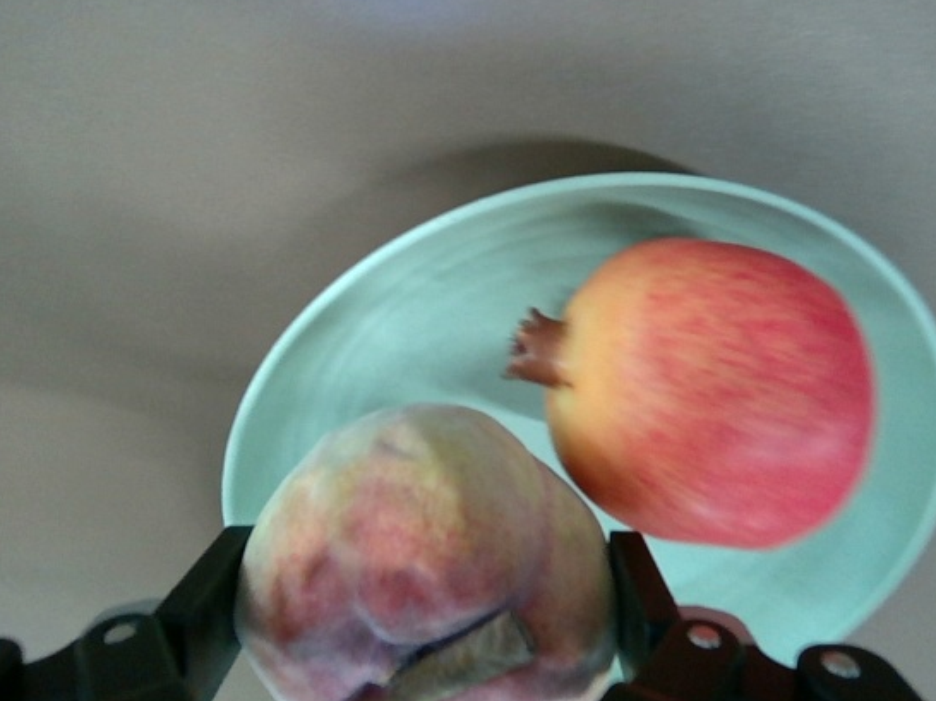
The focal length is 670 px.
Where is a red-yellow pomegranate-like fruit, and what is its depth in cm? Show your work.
Position in the image: (705, 371)
Endpoints: (624, 251), (797, 537)
Span in the image = sqrt((797 - 624)^2 + (537 - 251)^2) = 334 px
Physical span ≈ 7.9 cm
Distance = focal length * physical span / span in the image = 670 * 7.9 / 334 = 15.8 cm
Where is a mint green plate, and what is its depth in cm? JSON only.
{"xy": [415, 324], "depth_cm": 19.6}
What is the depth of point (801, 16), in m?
0.174
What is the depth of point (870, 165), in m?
0.193
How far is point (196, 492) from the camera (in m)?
0.231
